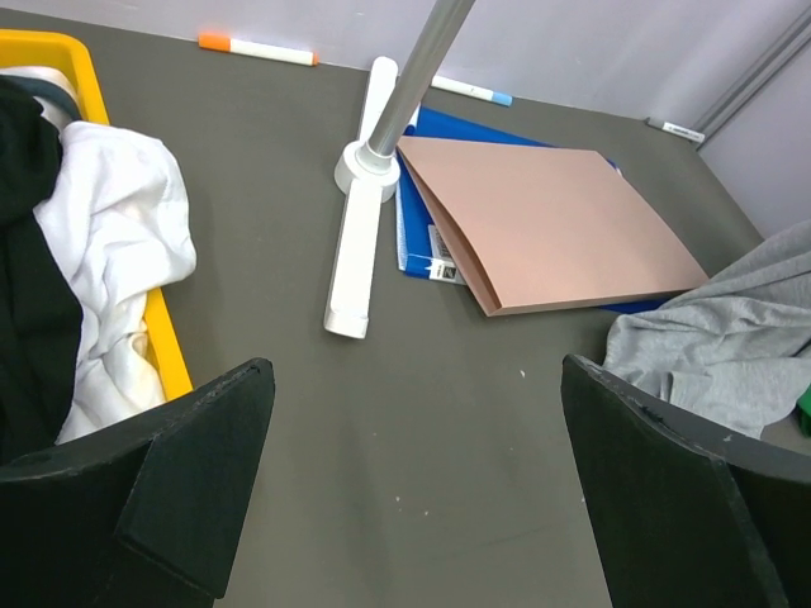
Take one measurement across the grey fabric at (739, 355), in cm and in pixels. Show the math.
Actual size ≈ 14.7 cm
Edge pixels: (703, 286), (774, 421)
Size in the image = √((774 − 703)² + (421 − 286)²) = 153 px
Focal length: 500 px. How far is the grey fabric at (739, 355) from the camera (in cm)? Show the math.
Depth = focal length × actual size ÷ size in the image = 500 × 14.7 ÷ 153 = 48.0 cm
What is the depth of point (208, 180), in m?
0.414
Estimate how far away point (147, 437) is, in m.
0.085
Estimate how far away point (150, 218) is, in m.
0.309
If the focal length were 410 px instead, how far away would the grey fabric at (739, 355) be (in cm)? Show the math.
Depth = focal length × actual size ÷ size in the image = 410 × 14.7 ÷ 153 = 39.4 cm
